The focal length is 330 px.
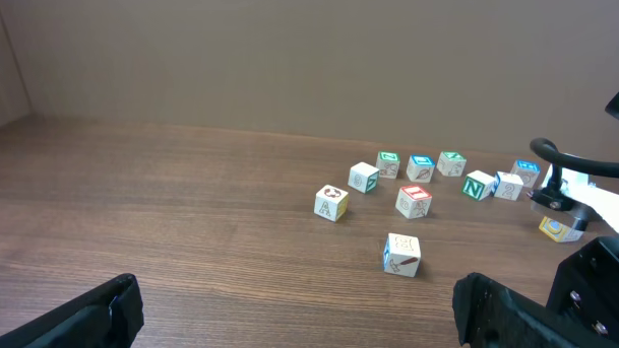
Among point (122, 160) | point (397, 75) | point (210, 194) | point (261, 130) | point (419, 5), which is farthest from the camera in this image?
point (261, 130)

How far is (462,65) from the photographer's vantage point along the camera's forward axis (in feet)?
1.883

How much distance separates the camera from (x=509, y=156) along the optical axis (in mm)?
644

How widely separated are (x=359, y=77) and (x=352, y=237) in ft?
1.048

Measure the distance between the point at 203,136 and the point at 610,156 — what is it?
79.1cm

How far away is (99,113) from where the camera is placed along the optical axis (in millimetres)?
618

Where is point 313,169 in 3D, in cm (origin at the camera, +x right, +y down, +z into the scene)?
(0.6, -0.6, 51.9)

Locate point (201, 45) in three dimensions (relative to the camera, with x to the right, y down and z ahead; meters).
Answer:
(-0.184, -0.221, 0.559)

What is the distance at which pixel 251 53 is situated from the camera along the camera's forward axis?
56.6 cm

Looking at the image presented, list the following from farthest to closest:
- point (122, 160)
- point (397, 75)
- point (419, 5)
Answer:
1. point (397, 75)
2. point (419, 5)
3. point (122, 160)

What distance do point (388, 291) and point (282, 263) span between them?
10.8 cm

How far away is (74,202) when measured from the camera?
0.389m

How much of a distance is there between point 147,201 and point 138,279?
0.131 m

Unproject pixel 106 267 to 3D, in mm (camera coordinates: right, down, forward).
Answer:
(-193, 89, 308)

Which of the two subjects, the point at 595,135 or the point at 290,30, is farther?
the point at 595,135

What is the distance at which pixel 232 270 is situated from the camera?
12.65 inches

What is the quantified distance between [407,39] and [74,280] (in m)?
0.560

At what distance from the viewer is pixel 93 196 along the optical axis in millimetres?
404

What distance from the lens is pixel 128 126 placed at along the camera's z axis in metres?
0.601

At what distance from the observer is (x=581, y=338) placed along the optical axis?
0.062m

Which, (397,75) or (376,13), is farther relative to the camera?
(397,75)

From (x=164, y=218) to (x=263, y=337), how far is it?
19.4 cm

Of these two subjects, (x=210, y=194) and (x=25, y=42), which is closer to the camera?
(x=210, y=194)
